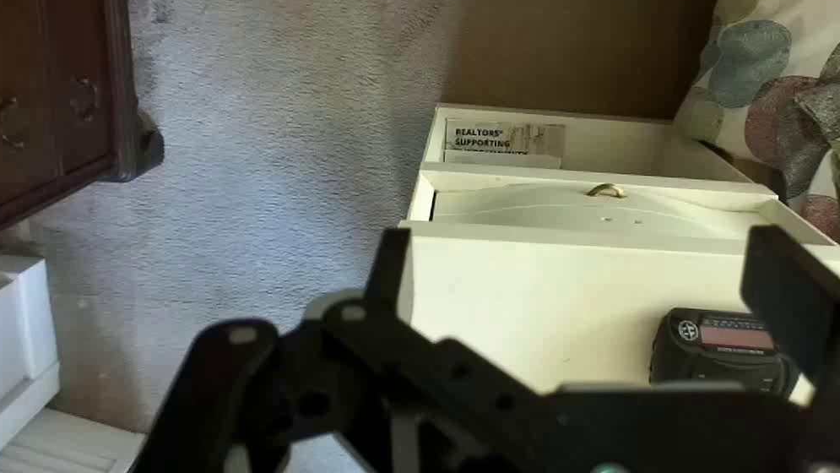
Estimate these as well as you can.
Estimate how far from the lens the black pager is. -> 0.566 m
